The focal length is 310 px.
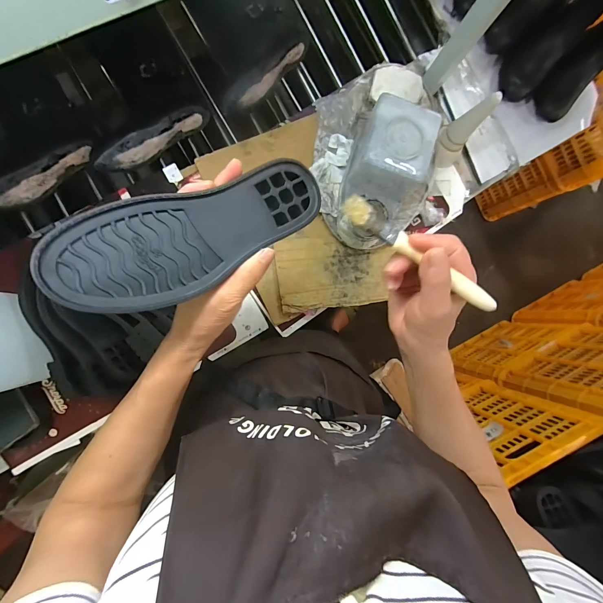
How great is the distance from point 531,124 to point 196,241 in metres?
0.744

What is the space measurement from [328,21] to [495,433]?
3.318 ft

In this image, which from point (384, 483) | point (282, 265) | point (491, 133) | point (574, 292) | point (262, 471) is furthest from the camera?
point (574, 292)

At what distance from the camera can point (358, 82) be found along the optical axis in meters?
0.555

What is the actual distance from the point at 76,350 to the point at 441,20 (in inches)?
35.74

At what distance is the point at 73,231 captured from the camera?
20.5cm

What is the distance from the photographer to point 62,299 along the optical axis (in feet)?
0.646

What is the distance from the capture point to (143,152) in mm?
533

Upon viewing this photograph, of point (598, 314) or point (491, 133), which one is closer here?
point (491, 133)

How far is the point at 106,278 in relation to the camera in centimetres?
21.6

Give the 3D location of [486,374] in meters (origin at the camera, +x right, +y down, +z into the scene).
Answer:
(0.648, 0.255, 1.078)

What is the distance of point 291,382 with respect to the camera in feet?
1.202

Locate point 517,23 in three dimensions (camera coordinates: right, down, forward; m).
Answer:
(0.426, -0.550, 0.608)

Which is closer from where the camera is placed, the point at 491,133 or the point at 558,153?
the point at 491,133

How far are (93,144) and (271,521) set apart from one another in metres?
0.606

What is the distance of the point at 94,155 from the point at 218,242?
1.412 ft

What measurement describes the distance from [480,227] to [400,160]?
126.7 centimetres

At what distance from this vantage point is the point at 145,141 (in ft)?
1.700

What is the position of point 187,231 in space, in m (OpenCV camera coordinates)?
(-0.091, -0.056, 0.246)

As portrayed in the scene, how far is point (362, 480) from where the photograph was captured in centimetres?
17.7

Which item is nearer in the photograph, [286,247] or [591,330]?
[286,247]

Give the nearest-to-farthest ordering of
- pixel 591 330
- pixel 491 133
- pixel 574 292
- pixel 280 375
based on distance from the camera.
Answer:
1. pixel 280 375
2. pixel 491 133
3. pixel 591 330
4. pixel 574 292

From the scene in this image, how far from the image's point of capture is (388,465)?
0.614 ft
